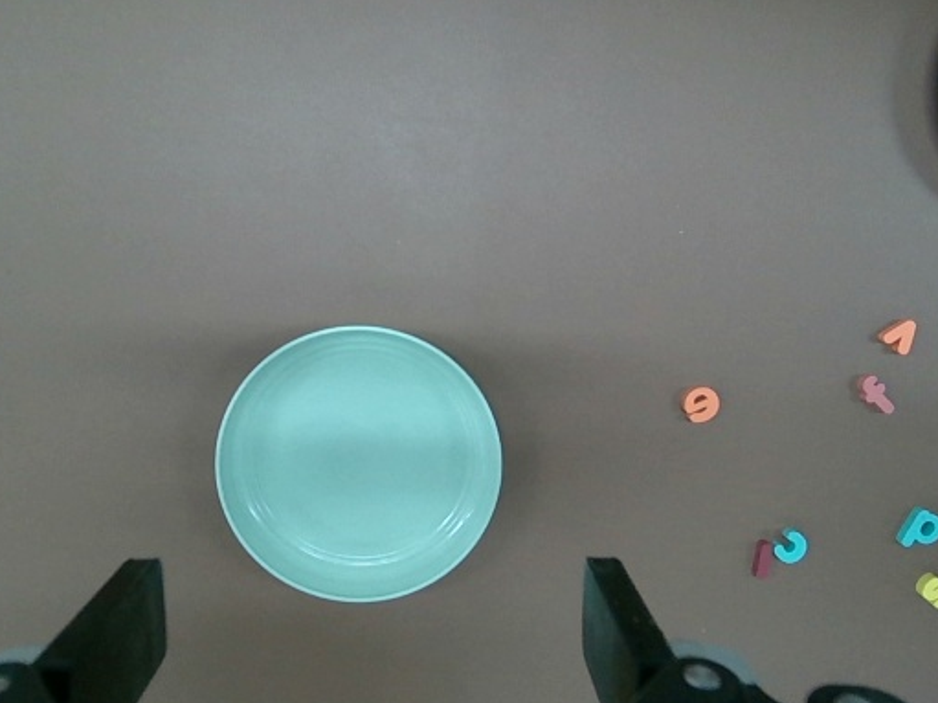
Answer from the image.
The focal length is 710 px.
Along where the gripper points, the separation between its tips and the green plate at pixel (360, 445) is 0.35 m.
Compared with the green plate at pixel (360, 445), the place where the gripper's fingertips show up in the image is lower.
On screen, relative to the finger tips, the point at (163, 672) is lower.
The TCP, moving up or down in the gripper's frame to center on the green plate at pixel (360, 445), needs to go 0.07 m down.
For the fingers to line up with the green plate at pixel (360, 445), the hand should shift 0.03 m left.
